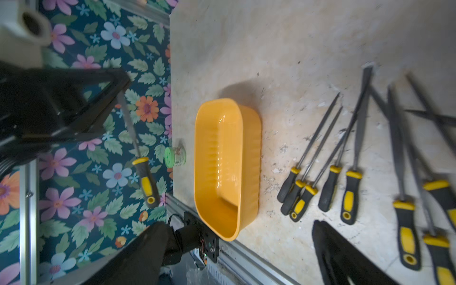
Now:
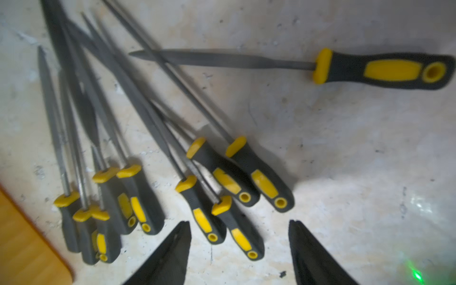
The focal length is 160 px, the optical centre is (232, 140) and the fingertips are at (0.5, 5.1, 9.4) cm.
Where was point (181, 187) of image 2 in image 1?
[401, 205]
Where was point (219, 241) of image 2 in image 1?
[414, 267]
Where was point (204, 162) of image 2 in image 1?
[441, 199]
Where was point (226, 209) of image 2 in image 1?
[444, 245]
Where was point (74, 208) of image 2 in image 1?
[295, 177]
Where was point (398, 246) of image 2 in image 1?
out of view
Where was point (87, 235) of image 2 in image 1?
[295, 196]
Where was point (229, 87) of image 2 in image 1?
out of view
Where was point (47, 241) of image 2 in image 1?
[259, 187]
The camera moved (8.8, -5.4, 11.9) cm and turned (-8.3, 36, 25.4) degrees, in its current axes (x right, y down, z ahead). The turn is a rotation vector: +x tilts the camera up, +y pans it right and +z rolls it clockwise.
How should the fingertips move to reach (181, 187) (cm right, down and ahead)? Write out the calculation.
Match in image 1: (401, 205)
Lens distortion: small
Without the rotation = (401, 205) rotated by (8.3, -36, -25.4) degrees = (265, 129)
Parallax in x = 265 − 181 = 84 px
Pixels from centre = 265 − 232 = 33 px
Depth = (focal length × move right − pixels from centre × move ahead) / parallax = (160 × 8.8 − 33 × 11.9) / 84 = (1408 − 392.7) / 84 = 1015.3 / 84 = 12.1 cm
Right of the camera ≈ -3.8 cm
Down from the camera ≈ 3.4 cm
Offset = (right, down, depth) − fingertips = (-3.8, 3.4, 12.1) − (0.5, 5.1, 9.4) = (-4.3, -1.7, 2.7) cm
Would the fingertips close on that exact spot? no
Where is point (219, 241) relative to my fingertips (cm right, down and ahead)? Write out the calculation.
Match in image 1: (414, 267)
Lens distortion: small
Without the rotation = (414, 267) rotated by (8.3, -36, -25.4) degrees = (282, 161)
Parallax in y = 161 − 241 = -80 px
Pixels from centre = 161 − 140 = 21 px
Depth = (focal length × move down − pixels from centre × move ahead) / parallax = (160 × (-5.4) − 21 × 11.9) / (-80) = (-864 − 249.9) / (-80) = -1113.9 / (-80) = 13.9 cm
Right of the camera ≈ -1.2 cm
Down from the camera ≈ 8.3 cm
Offset = (right, down, depth) − fingertips = (-1.2, 8.3, 13.9) − (0.5, 5.1, 9.4) = (-1.7, 3.2, 4.5) cm
Would the fingertips close on that exact spot? no
